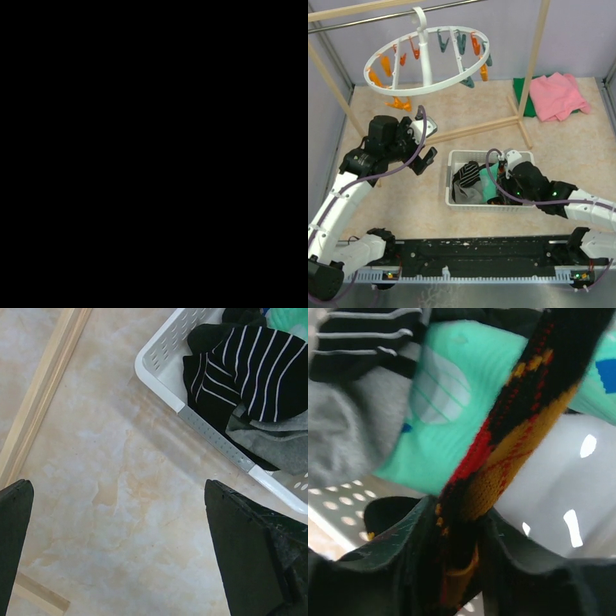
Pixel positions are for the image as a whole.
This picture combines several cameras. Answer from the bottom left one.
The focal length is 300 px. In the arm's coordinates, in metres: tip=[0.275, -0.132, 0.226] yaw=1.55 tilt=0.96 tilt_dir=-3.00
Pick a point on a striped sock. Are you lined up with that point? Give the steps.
Striped sock: pixel (256, 367)
Where the gripper would land if it went straight down: (157, 479)
Offset right in the image ≈ 0.095 m
Offset up in the image ≈ 0.102 m
Image right, in the arm's axes = (cos(yaw), sin(yaw)) = (cos(1.55), sin(1.55)) = (0.021, 1.000)
Image up, in the arm's axes = (-sin(yaw), cos(yaw)) = (-1.000, 0.021)
Move = offset right * image right + offset up * image up = 0.095 * (0.021, 1.000) + 0.102 * (-1.000, 0.021) = (-0.100, 0.097) m
Goal = tip + move = (0.275, -0.132) + (-0.100, 0.097) = (0.175, -0.035) m
Distance to move = sqrt((-0.100)^2 + 0.097^2) = 0.139 m
Lined up (within 0.02 m)? 0.139 >= 0.02, so no
